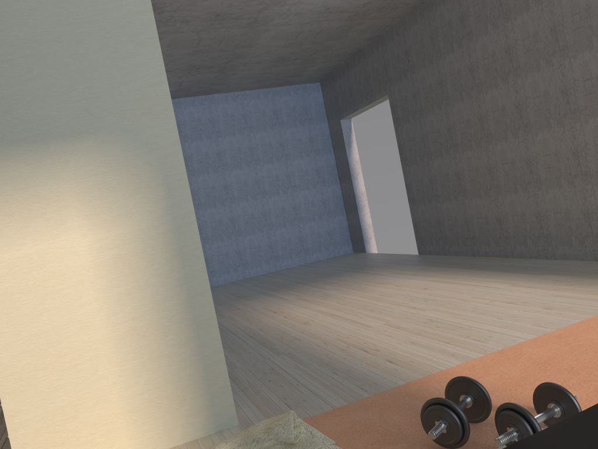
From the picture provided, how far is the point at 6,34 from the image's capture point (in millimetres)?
2058

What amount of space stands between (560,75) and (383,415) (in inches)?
131

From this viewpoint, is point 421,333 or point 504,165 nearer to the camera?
point 421,333

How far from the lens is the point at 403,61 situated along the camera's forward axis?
607 centimetres

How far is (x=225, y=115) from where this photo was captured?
772cm

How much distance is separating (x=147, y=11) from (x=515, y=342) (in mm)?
2380

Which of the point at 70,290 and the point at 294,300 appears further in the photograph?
the point at 294,300

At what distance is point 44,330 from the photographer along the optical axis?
2068 millimetres

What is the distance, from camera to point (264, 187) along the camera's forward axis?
310 inches

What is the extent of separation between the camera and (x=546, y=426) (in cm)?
178

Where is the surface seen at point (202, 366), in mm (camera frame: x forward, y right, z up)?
(2277, -422, -623)

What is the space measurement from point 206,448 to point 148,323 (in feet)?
1.88

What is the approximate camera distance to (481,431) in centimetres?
183

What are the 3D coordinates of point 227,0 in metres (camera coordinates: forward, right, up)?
(4.48, -0.62, 1.93)

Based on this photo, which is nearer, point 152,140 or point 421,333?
point 152,140

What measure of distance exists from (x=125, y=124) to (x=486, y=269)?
143 inches

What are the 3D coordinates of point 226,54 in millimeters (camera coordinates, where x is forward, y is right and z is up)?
(5939, -834, 1946)

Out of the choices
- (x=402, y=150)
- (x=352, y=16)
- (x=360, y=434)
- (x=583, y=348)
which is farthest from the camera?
(x=402, y=150)

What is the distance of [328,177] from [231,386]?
224 inches

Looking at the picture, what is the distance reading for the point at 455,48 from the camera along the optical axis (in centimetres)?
520

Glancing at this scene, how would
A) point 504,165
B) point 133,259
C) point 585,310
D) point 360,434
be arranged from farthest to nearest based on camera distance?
point 504,165 → point 585,310 → point 133,259 → point 360,434

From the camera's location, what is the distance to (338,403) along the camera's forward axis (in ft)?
7.68

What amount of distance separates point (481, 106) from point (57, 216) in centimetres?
417
